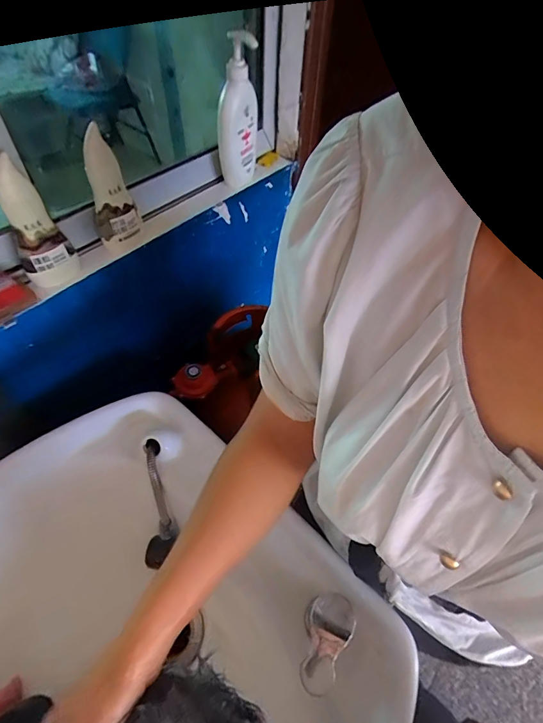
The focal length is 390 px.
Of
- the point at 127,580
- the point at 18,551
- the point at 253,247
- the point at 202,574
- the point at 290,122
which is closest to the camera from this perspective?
the point at 202,574

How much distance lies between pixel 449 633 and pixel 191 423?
1.430ft

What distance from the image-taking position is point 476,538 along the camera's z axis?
227mm

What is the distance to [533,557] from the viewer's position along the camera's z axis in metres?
0.208

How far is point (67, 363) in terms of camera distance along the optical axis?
66.9cm

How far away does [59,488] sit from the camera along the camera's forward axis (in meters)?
0.575

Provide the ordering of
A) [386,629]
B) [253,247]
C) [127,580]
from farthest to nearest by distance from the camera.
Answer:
[253,247], [127,580], [386,629]

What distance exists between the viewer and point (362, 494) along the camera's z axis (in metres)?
0.259

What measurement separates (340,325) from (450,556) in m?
0.158

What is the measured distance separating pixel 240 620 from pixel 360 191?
0.580m

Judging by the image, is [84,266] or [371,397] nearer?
[371,397]

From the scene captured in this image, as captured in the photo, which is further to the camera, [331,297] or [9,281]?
[9,281]

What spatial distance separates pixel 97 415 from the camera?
2.034ft

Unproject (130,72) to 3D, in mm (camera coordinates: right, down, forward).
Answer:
(-705, -1450, 1941)

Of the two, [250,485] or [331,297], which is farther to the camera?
[250,485]

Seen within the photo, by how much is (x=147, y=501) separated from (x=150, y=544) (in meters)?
0.071

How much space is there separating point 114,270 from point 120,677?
549mm

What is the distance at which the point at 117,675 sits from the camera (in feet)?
0.950

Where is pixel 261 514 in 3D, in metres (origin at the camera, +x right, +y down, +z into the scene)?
(-0.009, 0.143, 0.361)

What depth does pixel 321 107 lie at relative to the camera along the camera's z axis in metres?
0.856

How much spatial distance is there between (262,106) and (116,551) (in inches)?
34.26

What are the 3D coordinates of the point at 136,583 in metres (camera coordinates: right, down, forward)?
(-0.214, 0.352, 0.613)

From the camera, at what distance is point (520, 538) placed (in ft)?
0.693
